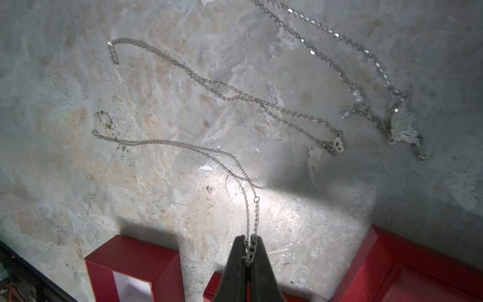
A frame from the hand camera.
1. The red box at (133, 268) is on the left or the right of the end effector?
left
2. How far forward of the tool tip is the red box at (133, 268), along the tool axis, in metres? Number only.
0.022
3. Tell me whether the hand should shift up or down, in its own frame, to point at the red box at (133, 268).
down
